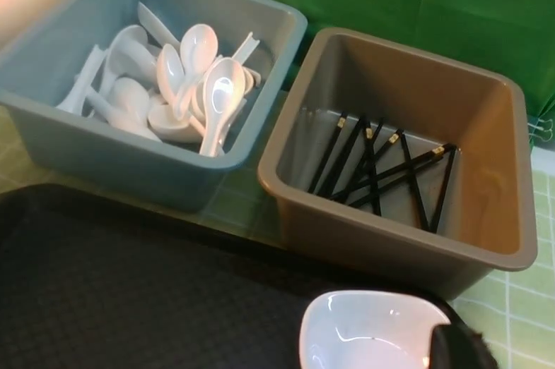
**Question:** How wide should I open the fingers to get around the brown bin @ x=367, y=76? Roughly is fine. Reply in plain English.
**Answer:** Measured across, the brown bin @ x=367, y=76 comes to 9 inches.

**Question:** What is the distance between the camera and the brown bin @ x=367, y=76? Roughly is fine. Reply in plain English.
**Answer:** The estimated depth of the brown bin @ x=367, y=76 from the camera is 28 inches.

